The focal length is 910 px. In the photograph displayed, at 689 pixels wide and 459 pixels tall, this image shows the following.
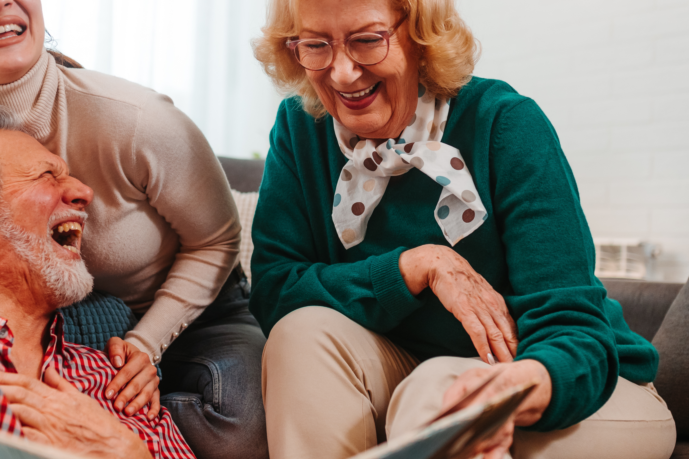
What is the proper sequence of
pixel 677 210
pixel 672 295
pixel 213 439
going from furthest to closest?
1. pixel 677 210
2. pixel 672 295
3. pixel 213 439

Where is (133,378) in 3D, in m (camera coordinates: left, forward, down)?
(0.30, 1.26, 0.21)

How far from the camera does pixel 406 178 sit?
140 centimetres

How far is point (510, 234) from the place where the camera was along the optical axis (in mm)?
1290

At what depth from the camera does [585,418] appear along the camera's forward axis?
1.25 metres

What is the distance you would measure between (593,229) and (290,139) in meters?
1.92

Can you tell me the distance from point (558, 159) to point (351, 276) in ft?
1.09

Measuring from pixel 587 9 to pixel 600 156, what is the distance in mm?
507

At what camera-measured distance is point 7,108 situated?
54.1 inches

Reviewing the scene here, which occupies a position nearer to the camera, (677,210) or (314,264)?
(314,264)

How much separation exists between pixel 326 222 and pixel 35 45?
0.55 meters

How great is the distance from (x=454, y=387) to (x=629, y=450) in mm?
418

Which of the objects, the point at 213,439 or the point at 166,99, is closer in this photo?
the point at 213,439

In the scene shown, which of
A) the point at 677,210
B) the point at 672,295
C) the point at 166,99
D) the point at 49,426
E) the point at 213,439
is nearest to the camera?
the point at 49,426

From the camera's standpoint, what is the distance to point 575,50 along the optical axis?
10.7ft

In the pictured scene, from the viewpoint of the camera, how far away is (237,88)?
3795mm

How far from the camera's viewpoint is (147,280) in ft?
5.23

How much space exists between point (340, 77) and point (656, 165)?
1973 millimetres

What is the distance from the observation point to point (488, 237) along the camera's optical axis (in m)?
1.34

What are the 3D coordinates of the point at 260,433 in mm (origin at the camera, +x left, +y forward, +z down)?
(127, 1366, 306)

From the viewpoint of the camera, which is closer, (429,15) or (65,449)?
(65,449)

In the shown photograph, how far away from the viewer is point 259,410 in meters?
1.38

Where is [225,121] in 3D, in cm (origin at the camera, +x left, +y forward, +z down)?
(49, 373, -45)
